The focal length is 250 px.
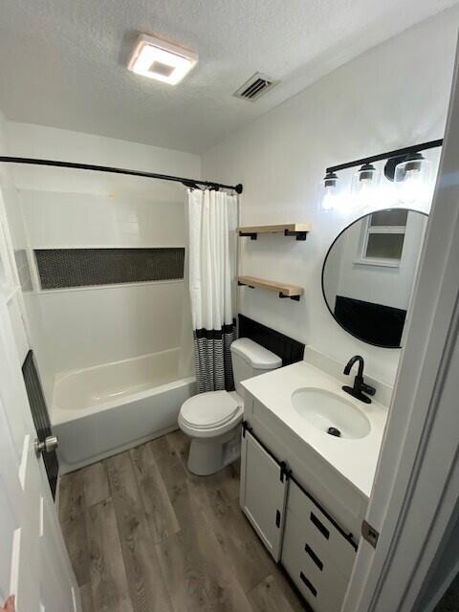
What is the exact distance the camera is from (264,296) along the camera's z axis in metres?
1.89

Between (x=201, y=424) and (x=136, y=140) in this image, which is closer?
(x=201, y=424)

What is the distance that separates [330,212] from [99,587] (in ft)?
7.18

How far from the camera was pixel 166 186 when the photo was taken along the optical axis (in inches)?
97.2

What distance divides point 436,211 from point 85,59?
62.4 inches

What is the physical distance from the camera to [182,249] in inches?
105

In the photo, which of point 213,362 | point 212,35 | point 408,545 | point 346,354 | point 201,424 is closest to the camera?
point 408,545

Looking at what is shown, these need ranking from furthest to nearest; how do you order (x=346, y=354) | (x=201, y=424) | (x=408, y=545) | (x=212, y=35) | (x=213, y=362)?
1. (x=213, y=362)
2. (x=201, y=424)
3. (x=346, y=354)
4. (x=212, y=35)
5. (x=408, y=545)

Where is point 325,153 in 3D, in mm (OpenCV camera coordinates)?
(508, -806, 1327)

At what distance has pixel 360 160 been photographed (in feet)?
3.64

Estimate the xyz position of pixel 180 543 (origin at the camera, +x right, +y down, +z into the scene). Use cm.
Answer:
(-27, 131, 138)

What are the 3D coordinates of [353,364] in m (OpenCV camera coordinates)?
(0.61, 0.29, 1.25)

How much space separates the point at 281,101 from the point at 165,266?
1.69 meters

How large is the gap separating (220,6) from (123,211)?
1723 millimetres

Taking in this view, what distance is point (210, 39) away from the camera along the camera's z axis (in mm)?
1035

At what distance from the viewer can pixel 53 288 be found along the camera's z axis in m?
2.14

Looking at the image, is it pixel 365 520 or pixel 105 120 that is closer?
pixel 365 520

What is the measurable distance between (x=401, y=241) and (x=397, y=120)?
1.62 ft

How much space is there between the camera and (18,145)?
184 centimetres

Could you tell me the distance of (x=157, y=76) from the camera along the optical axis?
122 centimetres

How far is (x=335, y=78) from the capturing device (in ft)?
4.05

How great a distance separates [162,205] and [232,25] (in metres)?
1.66
